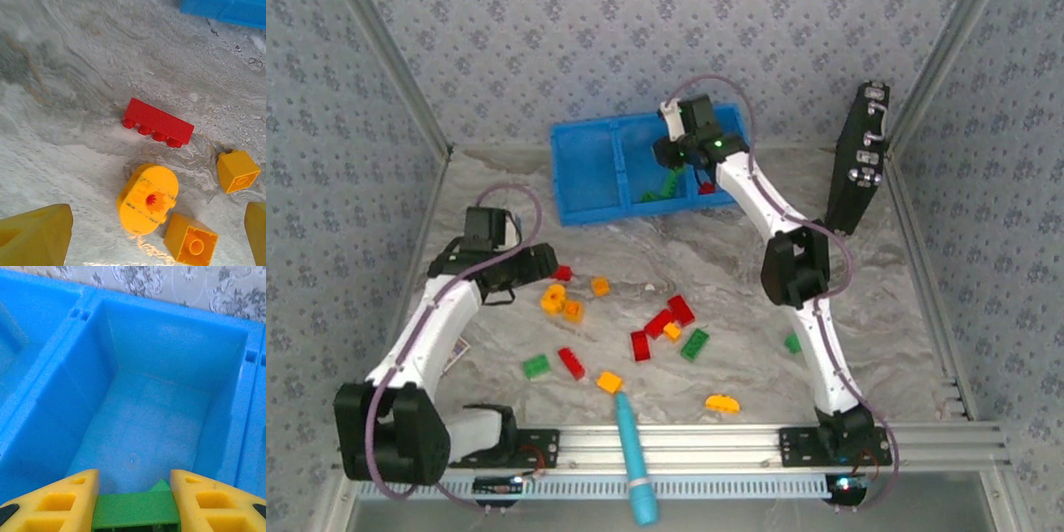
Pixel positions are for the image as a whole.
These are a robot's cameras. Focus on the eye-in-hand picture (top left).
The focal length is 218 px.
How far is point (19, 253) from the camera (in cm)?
6.0
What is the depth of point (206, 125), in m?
0.241
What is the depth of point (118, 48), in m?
0.221
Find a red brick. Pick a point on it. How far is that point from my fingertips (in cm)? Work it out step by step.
Where the fingertips would meet: at (157, 215), depth ≈ 9.3 cm
Red brick: at (157, 123), depth ≈ 19.4 cm
Forward = object depth - fingertip depth = 19.4 - 9.3 = 10.1 cm
Right of the fingertips ≈ 0.1 cm
Down from the fingertips ≈ -4.4 cm
Total distance = √(forward² + right² + down²) = √(10.1² + 0.1² + (-4.4)²) = 11.0 cm
